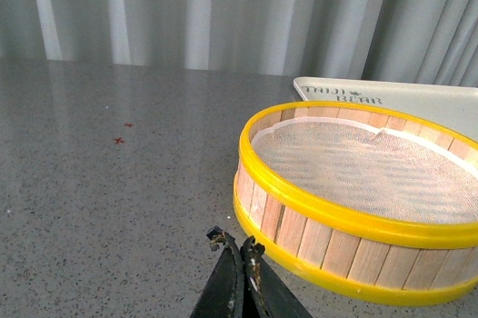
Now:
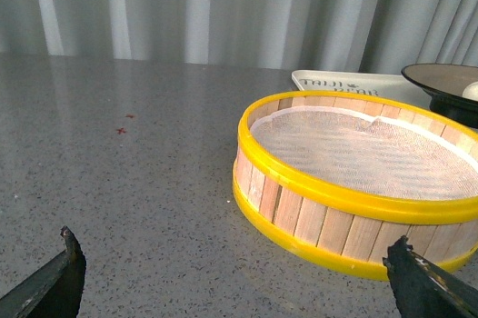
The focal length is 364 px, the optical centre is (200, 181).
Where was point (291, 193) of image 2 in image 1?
[294, 213]
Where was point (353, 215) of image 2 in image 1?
[360, 238]
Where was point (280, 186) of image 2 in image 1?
[283, 205]
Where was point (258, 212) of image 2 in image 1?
[260, 230]
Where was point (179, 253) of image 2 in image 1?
[177, 275]
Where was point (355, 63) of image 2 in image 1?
[358, 69]
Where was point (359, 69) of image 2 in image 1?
[362, 75]
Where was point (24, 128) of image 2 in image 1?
[20, 137]
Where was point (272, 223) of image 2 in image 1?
[274, 242]
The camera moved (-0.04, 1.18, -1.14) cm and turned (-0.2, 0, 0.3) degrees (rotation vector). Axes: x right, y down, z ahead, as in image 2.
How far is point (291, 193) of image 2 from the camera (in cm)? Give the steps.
Same point in image 1: (294, 213)
Lens distortion: small
Corrected for the turn = (294, 213) rotated by (0.2, 0, -0.3) degrees = (294, 211)
Shift in y = 211 - 193 = 18 px
Pixels from centre = 211 - 181 = 30 px
Depth = (focal length × move down - pixels from centre × move ahead) / shift = (364 × 1.18 - 30 × (-1.14)) / 18 = (429.52 - (-34.2)) / 18 = 463.72 / 18 = 25.8 cm
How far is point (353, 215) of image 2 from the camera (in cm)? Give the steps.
Same point in image 1: (360, 238)
Lens distortion: small
Corrected for the turn = (360, 238) rotated by (0.2, 0, -0.3) degrees = (360, 236)
Shift in y = 236 - 215 = 21 px
Pixels from centre = 236 - 181 = 55 px
Depth = (focal length × move down - pixels from centre × move ahead) / shift = (364 × 1.18 - 55 × (-1.14)) / 21 = (429.52 - (-62.7)) / 21 = 492.22 / 21 = 23.4 cm
